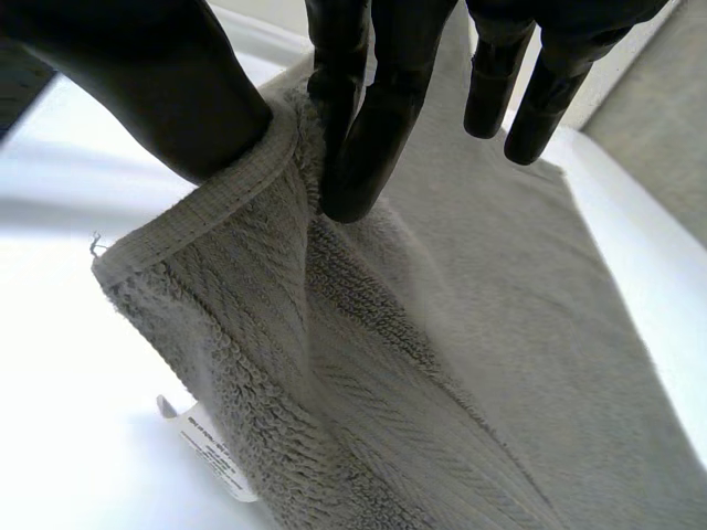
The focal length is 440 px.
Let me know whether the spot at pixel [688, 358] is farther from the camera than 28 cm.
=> Yes
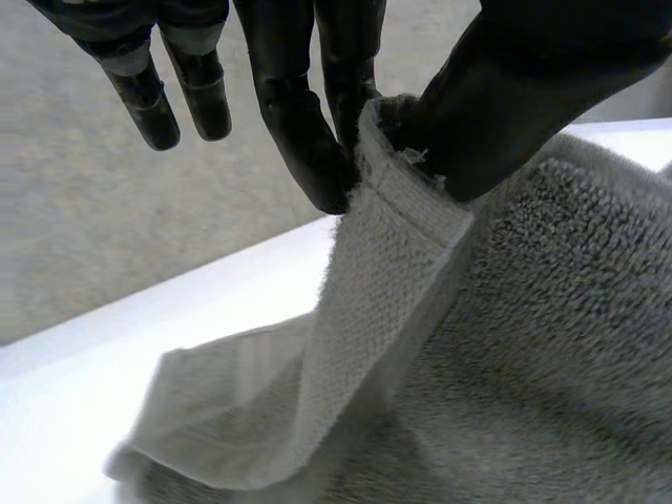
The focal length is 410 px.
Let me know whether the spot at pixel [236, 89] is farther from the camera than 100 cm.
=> No
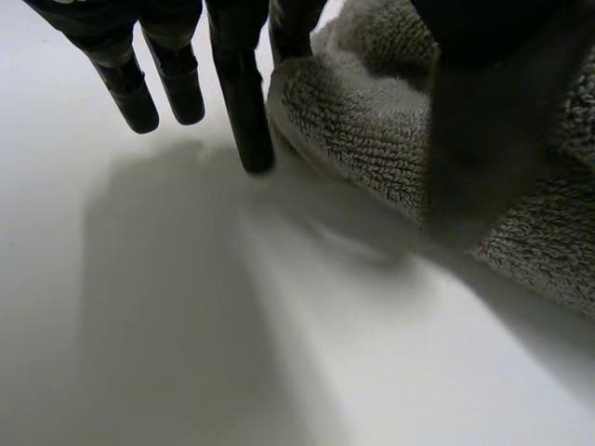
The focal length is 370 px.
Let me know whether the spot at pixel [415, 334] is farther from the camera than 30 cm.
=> No
